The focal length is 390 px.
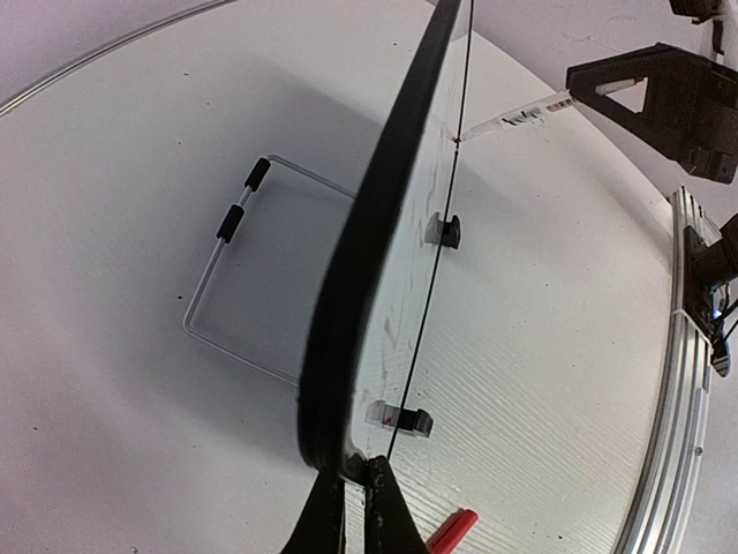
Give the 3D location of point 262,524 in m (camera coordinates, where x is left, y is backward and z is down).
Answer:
(0.057, -0.194, 0.150)

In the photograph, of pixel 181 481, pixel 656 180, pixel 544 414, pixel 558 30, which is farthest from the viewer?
pixel 656 180

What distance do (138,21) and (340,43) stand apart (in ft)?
0.842

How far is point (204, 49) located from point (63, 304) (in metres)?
0.303

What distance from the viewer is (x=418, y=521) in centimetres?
21.9

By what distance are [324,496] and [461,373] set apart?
0.223 meters

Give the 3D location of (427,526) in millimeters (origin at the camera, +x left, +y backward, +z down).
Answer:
(-45, -219, 170)

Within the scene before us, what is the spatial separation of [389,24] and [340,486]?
57.0cm

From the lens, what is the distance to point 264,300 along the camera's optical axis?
10.18 inches

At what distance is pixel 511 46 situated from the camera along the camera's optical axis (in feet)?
1.890

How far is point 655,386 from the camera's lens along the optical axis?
33.4 centimetres

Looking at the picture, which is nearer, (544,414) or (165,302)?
(165,302)

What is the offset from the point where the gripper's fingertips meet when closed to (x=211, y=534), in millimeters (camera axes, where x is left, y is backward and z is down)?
(86, -89, 103)

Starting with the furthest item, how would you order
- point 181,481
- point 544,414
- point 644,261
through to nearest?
point 644,261 > point 544,414 > point 181,481

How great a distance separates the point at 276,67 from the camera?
1.218 feet

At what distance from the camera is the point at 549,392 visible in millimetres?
291

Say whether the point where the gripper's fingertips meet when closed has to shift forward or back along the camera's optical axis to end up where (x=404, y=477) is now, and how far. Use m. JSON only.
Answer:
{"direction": "forward", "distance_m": 0.137}

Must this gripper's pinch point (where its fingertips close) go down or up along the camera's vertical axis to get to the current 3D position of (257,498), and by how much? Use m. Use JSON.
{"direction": "down", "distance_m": 0.083}

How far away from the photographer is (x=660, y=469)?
0.278 metres

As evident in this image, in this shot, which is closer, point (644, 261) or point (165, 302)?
point (165, 302)

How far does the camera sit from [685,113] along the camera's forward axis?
0.157 metres

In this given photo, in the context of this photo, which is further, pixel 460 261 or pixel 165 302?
pixel 460 261

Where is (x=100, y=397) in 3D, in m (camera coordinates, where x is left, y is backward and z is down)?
(0.159, -0.197, 0.078)

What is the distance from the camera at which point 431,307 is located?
295 millimetres

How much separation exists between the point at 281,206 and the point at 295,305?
0.082 m

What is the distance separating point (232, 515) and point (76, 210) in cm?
24.0

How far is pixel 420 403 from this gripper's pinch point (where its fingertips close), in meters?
0.174
